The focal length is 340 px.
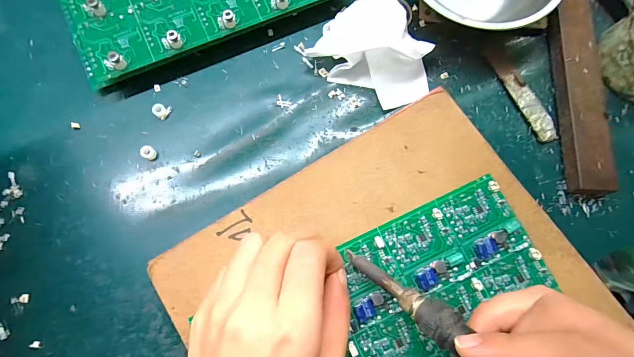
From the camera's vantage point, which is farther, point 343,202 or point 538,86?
point 538,86

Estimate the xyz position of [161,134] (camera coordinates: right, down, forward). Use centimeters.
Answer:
(-12.6, -3.6, 26.7)

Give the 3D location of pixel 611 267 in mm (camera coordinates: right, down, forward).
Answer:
(450, 136, 524)

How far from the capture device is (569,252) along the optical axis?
240 mm

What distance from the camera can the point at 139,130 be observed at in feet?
0.875

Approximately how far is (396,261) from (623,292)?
62.6cm

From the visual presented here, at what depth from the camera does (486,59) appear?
0.294 meters

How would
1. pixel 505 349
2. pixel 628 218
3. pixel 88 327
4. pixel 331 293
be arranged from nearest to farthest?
pixel 505 349 → pixel 331 293 → pixel 88 327 → pixel 628 218

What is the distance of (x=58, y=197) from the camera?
0.828 feet

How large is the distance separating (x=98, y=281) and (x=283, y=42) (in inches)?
9.32

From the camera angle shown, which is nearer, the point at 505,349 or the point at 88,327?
the point at 505,349

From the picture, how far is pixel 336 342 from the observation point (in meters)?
0.176

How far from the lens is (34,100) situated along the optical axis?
268 millimetres

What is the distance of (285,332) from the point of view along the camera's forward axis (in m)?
0.144

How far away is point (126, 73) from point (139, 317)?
182 mm

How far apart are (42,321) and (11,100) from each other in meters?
0.177

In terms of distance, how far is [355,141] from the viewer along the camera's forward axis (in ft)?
0.843

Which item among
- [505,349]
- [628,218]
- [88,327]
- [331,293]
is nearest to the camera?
[505,349]

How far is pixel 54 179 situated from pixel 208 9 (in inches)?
7.06

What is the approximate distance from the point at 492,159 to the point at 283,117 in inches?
6.48

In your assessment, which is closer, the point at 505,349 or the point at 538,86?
the point at 505,349

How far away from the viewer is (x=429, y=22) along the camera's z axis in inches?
11.85

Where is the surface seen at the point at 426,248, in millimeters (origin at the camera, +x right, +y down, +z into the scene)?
(73, 46, 226)
